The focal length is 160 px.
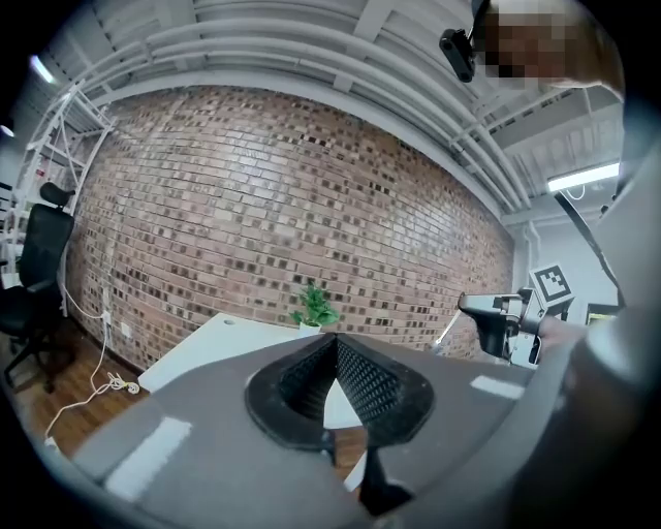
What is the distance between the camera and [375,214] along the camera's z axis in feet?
3.265

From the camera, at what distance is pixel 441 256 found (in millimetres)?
1168

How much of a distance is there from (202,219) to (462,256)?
2.071m

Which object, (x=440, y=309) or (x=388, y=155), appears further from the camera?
(x=440, y=309)

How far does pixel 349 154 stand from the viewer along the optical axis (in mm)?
956

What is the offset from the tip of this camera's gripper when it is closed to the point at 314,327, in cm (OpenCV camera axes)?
(-9.4, 26.5, 60.1)

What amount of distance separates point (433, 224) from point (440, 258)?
0.965ft

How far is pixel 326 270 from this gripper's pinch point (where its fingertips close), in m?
0.791

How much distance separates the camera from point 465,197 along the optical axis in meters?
1.326

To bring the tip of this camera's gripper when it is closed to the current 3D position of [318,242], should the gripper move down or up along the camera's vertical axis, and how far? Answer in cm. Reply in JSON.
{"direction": "up", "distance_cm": 16.1}

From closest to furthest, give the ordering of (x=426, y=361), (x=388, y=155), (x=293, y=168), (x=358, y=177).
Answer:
(x=426, y=361) < (x=293, y=168) < (x=358, y=177) < (x=388, y=155)

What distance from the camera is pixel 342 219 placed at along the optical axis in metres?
0.931

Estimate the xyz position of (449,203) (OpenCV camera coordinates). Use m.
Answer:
(1.120, -0.553, 1.232)

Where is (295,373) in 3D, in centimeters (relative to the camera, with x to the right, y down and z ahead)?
(-1.8, 5.5, 6.5)

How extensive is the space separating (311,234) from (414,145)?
4.194 ft

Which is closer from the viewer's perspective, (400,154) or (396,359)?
(396,359)

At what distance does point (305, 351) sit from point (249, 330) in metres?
0.759

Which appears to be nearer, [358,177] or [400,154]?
[358,177]

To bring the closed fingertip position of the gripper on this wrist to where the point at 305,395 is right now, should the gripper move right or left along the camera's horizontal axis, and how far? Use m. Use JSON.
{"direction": "left", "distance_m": 0.023}

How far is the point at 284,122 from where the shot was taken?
0.833 m

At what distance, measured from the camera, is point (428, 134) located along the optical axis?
1.203 m

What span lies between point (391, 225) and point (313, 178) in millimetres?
608

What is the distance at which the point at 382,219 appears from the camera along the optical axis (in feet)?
3.315

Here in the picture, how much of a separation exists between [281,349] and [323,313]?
0.693 metres

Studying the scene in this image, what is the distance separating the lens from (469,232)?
131.7 cm

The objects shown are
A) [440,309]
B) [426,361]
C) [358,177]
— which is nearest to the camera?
[426,361]

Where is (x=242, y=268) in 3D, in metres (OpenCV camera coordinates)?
(-0.486, 0.040, 0.772)
